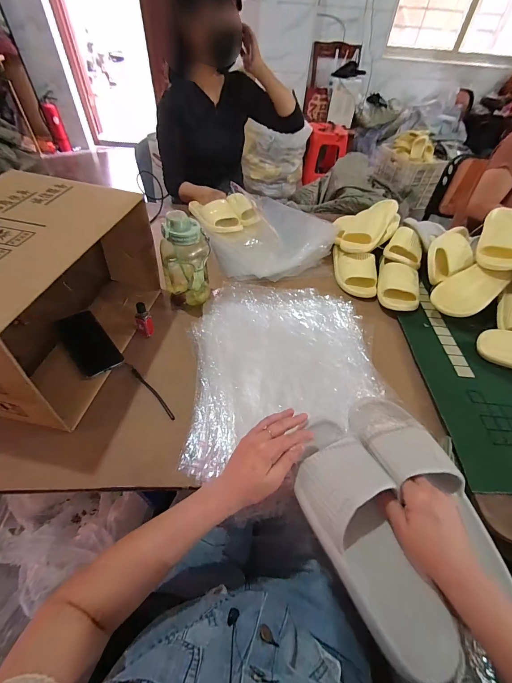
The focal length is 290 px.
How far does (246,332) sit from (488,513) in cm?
52.8

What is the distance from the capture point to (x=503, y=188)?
1.043 meters

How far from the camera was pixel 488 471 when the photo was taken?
552 millimetres

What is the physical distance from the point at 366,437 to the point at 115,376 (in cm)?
46.9

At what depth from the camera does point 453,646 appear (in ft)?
1.017

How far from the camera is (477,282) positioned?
2.389 feet

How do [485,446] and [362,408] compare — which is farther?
[485,446]

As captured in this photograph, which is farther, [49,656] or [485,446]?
[485,446]

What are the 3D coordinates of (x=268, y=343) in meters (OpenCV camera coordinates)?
(0.028, 0.005, 0.635)

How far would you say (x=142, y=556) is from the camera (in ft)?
1.137

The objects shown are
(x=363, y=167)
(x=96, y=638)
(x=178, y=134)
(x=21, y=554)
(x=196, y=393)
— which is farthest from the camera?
(x=363, y=167)

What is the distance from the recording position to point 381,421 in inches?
17.08

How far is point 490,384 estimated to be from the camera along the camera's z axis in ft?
2.067

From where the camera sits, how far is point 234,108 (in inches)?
40.68

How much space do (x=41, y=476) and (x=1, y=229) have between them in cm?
38.2

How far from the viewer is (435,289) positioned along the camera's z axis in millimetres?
740

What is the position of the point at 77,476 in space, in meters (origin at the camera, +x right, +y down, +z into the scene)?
(-0.279, 0.211, 0.456)

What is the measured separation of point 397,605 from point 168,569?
27.1 cm

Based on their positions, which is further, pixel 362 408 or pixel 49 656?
pixel 362 408

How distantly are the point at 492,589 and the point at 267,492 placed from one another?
0.252 meters

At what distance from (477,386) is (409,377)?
0.482ft

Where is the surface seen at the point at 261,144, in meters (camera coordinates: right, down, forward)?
(0.044, -1.539, 2.283)

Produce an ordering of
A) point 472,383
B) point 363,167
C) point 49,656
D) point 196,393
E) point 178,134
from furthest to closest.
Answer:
point 363,167, point 178,134, point 472,383, point 196,393, point 49,656
